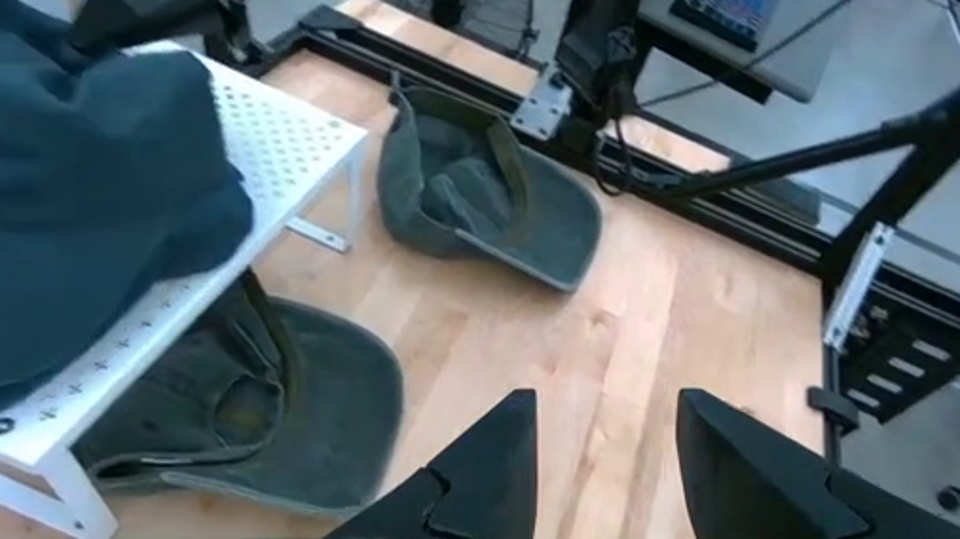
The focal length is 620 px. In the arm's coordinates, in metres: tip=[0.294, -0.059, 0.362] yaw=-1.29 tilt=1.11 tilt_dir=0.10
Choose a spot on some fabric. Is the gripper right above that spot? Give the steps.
Fabric: pixel (221, 431)
Spot straight below the gripper: below the image
Gap right in the image ~ -0.135 m
Gap up in the image ~ 0.165 m
Image right, in the arm's axes = (cos(yaw), sin(yaw)) = (cos(-1.29), sin(-1.29)) = (0.277, -0.961)
Image up, in the arm's axes = (-sin(yaw), cos(yaw)) = (0.961, 0.277)
Move = gap right * image right + gap up * image up = -0.135 * (0.277, -0.961) + 0.165 * (0.961, 0.277) = (0.121, 0.175) m
Goal = tip + move = (0.294, -0.059) + (0.121, 0.175) = (0.415, 0.116) m
Length of the move = sqrt(0.121**2 + 0.175**2) = 0.213 m
Lined up (within 0.02 m)? 0.213 >= 0.02, so no
